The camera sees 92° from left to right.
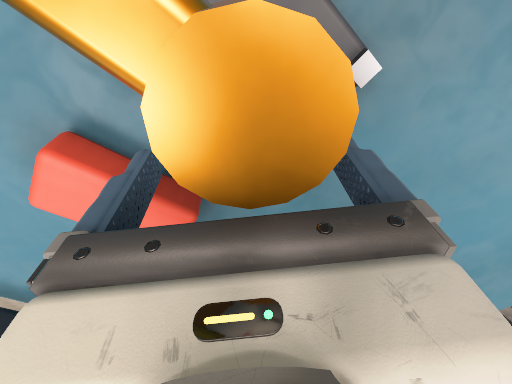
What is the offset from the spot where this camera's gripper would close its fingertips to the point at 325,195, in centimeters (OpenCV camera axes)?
(7.9, 2.9, 9.0)

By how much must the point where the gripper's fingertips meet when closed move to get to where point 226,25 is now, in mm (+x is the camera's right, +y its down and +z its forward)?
(3, -6, -114)

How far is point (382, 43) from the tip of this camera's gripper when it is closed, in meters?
0.12

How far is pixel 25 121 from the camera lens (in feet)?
0.62

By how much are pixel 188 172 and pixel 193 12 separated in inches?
1.42

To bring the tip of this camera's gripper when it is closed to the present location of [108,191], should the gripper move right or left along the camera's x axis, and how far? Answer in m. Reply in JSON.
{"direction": "left", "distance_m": 0.063}

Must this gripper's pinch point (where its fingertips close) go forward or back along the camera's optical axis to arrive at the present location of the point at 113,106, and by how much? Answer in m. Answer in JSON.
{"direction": "forward", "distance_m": 0.023}

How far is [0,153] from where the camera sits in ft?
0.67

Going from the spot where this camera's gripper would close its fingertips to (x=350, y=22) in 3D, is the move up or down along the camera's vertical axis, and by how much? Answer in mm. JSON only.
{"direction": "up", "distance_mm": 84}

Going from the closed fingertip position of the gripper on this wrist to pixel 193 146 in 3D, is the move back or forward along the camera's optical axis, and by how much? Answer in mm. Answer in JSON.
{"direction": "back", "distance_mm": 99}

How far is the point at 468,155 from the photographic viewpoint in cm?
22.9

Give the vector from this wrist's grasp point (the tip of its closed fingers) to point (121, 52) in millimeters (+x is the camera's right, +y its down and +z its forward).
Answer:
(-20, -4, -109)

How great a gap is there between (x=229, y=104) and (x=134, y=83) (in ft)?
0.07

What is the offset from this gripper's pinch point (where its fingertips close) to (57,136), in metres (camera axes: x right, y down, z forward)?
(-0.137, -0.016, 0.021)

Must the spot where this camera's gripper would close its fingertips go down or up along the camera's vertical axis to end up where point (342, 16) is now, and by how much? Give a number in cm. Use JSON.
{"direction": "up", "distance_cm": 7.8}

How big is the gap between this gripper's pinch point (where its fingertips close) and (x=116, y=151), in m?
0.12

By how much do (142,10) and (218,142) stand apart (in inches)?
1.17

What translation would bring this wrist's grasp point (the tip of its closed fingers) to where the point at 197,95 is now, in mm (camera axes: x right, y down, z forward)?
(-4, 4, -107)

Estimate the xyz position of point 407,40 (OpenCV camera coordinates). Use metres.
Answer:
(0.102, -0.102, 0.168)

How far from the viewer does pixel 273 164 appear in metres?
0.07
